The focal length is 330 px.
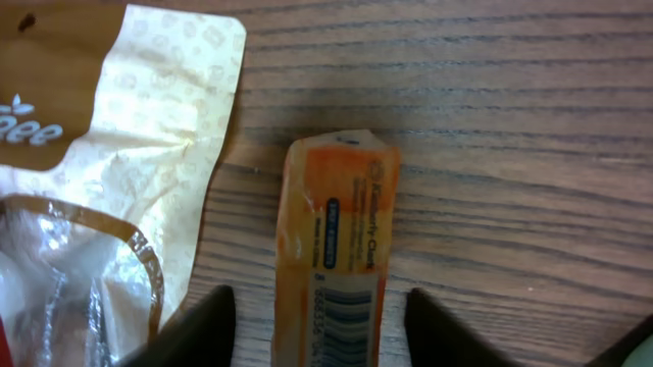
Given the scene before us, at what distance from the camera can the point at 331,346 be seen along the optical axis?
7.4 cm

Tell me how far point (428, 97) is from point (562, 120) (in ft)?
0.15

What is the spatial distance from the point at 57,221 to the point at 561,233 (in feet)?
0.54

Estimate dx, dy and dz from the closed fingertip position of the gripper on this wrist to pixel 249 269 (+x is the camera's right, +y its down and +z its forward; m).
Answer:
(-0.029, -0.001, 0.033)

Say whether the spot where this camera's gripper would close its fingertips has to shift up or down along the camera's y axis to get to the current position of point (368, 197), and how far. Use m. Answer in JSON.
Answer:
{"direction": "up", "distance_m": 0.032}

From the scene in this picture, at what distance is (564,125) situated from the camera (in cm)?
10.9

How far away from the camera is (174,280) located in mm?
128

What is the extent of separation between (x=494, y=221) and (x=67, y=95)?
0.495 feet

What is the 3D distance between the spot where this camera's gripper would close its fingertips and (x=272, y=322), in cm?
4.6

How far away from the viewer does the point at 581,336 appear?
0.12 m

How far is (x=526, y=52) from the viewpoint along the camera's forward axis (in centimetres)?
10.7

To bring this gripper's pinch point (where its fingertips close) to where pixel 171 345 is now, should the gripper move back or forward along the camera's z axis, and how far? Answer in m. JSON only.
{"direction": "back", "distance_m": 0.034}

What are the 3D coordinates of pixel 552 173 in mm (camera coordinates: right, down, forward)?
(77, -3, 111)

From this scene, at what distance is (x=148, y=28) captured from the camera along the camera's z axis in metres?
0.12

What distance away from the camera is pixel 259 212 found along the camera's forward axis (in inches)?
4.90

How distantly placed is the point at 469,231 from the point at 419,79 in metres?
0.06

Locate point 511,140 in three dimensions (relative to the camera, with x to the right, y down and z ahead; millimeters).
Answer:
(63, -14, 111)

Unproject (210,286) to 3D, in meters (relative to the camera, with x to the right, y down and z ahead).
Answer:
(-0.045, 0.042, 0.131)

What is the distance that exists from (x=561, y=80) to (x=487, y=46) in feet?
0.09

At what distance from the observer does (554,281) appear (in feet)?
0.38

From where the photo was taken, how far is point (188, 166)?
0.11m

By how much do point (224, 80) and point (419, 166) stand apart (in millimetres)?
74
